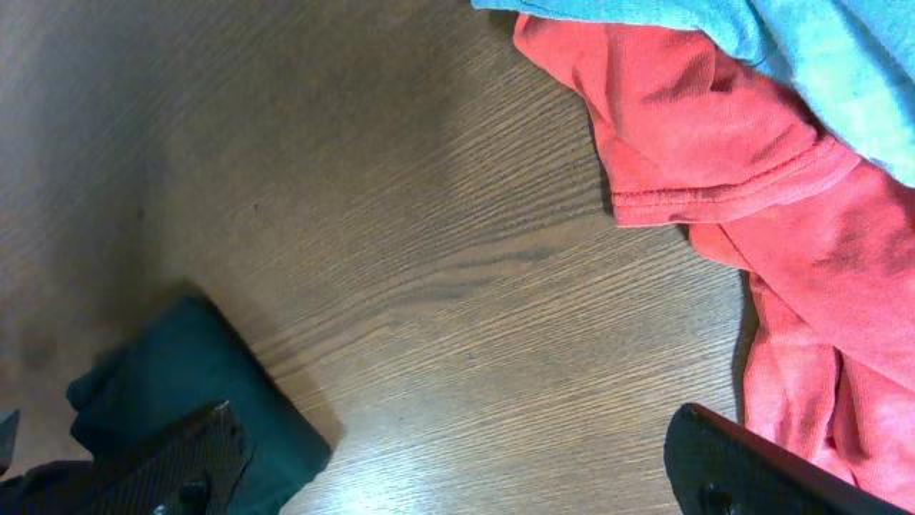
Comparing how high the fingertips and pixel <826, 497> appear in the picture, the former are higher.
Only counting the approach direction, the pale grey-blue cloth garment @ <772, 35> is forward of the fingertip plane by 96 millimeters.
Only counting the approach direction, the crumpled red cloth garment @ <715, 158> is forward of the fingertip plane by 105 millimeters.
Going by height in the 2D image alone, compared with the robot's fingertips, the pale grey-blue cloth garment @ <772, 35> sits higher.
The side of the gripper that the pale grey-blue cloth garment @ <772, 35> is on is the right.
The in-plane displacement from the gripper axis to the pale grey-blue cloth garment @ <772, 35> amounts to 104 millimeters to the right and 74 millimeters up.
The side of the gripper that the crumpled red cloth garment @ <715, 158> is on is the right.
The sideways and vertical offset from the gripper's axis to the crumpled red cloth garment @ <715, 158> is 100 millimeters to the right and 32 millimeters up.
